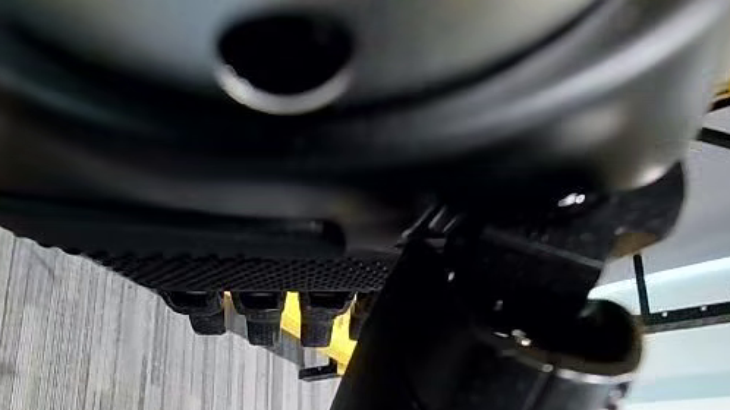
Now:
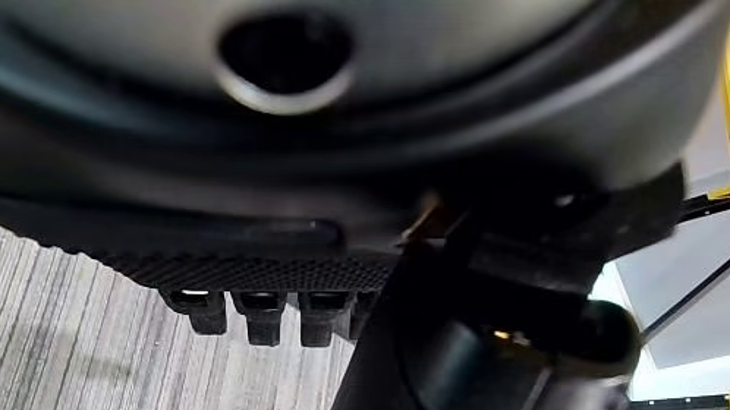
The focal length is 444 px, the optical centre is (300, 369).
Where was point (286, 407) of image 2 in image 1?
[104, 374]
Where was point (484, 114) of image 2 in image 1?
on the gripper
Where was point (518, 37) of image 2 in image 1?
on the gripper
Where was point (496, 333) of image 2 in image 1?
on the gripper
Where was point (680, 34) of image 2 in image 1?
on the gripper
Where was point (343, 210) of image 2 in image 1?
on the gripper
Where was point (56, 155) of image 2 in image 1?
on the gripper
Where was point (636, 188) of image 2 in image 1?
on the gripper
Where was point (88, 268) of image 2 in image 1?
out of view
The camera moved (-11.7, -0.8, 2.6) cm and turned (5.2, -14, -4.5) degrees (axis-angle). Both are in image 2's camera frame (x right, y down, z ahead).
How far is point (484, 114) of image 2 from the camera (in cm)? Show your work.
Same point in image 1: it moves with the camera, so can't triangulate
Depth ≈ 4.5 cm
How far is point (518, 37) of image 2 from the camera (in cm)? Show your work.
Same point in image 1: it moves with the camera, so can't triangulate
Depth ≈ 4.0 cm
